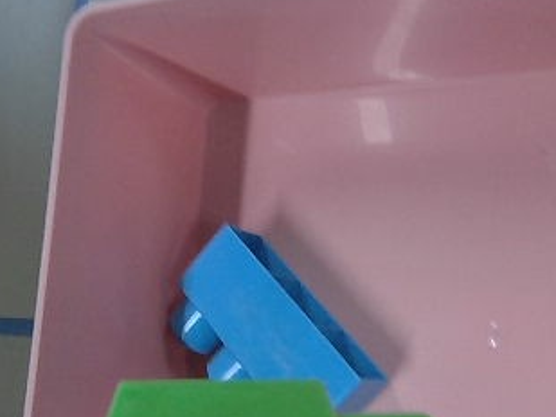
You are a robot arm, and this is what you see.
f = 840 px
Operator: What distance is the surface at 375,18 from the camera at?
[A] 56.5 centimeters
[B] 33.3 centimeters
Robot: B
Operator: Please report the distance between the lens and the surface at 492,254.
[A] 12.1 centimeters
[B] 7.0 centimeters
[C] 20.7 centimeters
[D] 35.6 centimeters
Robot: D
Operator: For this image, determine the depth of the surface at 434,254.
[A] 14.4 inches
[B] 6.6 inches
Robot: A
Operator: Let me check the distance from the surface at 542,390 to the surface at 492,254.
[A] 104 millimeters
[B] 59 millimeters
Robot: B
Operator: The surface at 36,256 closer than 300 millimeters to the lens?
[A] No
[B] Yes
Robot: A
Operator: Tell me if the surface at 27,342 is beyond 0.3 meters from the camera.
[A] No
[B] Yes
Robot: B
